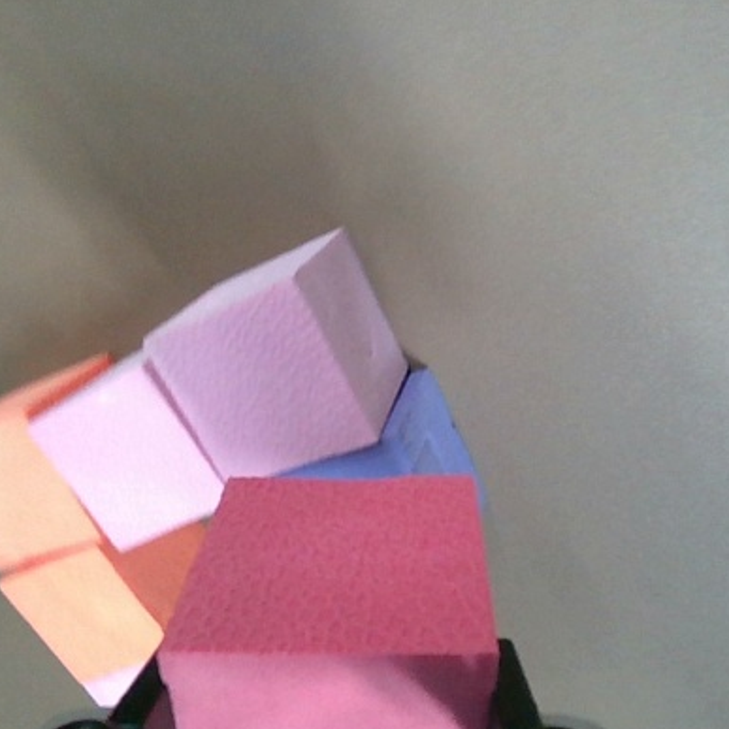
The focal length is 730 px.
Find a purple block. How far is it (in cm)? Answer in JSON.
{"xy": [117, 439], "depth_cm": 25.9}
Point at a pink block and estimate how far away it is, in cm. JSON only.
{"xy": [285, 364], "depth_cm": 23.2}
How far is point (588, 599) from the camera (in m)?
0.32
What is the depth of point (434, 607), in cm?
13.3
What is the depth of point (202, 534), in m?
0.34
